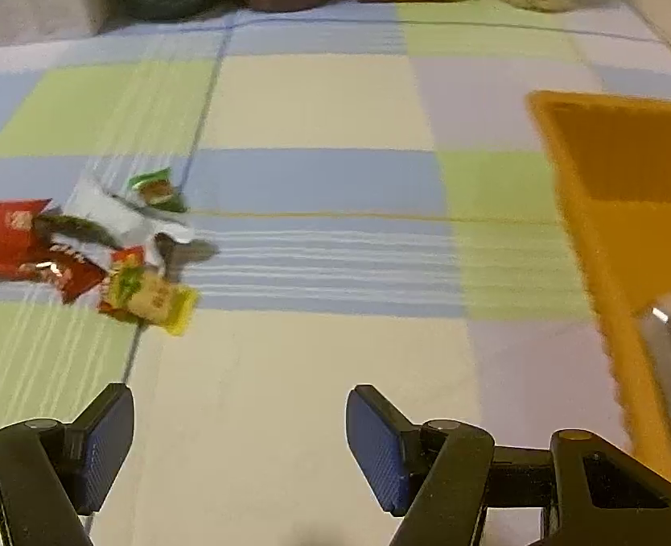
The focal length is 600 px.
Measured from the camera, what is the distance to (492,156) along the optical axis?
40.8cm

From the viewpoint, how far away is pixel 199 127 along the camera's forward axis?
442 mm

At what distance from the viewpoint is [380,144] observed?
419 mm

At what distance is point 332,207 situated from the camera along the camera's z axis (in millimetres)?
375

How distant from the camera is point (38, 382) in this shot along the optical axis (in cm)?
28.4

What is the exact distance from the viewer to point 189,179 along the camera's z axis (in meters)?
0.40

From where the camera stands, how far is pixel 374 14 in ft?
1.88

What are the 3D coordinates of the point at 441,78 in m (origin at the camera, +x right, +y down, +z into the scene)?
(0.092, -0.161, 0.484)

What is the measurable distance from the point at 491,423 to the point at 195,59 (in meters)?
0.42

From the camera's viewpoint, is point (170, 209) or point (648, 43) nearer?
point (170, 209)

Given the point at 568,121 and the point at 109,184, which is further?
the point at 109,184

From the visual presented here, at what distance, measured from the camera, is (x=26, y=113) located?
0.47 meters

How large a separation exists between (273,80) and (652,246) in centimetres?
32.5

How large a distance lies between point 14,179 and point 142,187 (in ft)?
0.38

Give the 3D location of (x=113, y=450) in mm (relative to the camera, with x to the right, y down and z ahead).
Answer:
(-41, 34, 105)

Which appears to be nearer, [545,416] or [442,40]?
[545,416]
